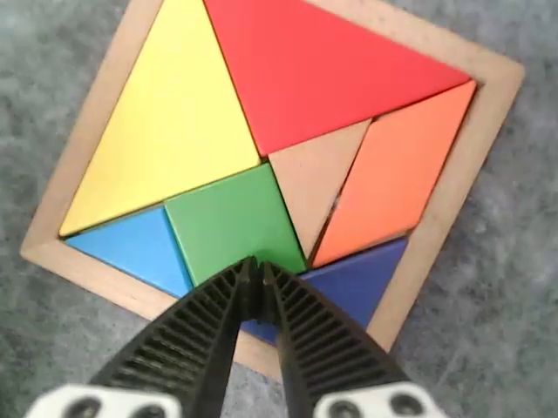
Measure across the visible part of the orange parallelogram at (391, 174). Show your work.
Real size ~ 2.5 cm
Opposite edges: (355, 159), (430, 192)
Size in pixels = sqrt((430 - 355)**2 + (192 - 159)**2) = 82 px
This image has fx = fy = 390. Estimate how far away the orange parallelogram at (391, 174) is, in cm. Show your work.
Depth = focal length * real size / size in pixels = 390 * 2.5 / 82 = 11.9 cm
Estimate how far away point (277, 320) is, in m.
0.11
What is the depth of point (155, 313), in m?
0.13
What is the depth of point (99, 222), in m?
0.13
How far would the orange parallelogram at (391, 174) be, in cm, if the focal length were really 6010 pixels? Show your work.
Depth = focal length * real size / size in pixels = 6010 * 2.5 / 82 = 183.2 cm
